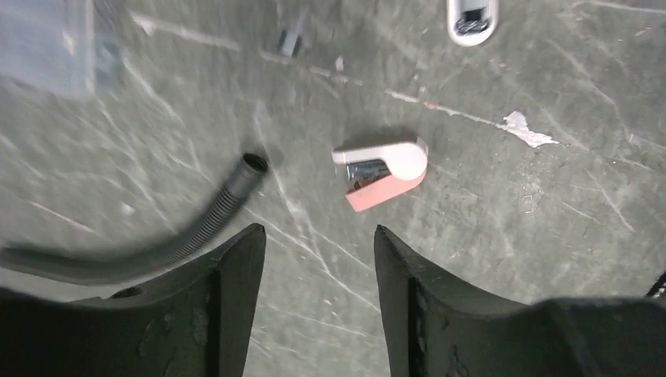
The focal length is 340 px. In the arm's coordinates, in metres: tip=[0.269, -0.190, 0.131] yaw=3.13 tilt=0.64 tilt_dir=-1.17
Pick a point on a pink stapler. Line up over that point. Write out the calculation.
Pink stapler: at (387, 166)
Spot straight below the gripper: (362, 176)
Gap right in the image: about 0.016 m
Gap up in the image: about 0.006 m
Image right, in the arm's axes = (cos(yaw), sin(yaw)) = (cos(3.13), sin(3.13)) = (-1.000, 0.012)
Image up, in the arm's axes = (-sin(yaw), cos(yaw)) = (-0.012, -1.000)
Move = gap right * image right + gap up * image up = 0.016 * (-1.000, 0.012) + 0.006 * (-0.012, -1.000) = (-0.016, -0.006) m
New position = tip + move = (0.269, -0.190) + (-0.016, -0.006) = (0.253, -0.196) m
Length of the move = sqrt((-0.016)^2 + (-0.006)^2) = 0.017 m
Lined up before moving (within 0.02 m)? 0.017 < 0.02, so yes
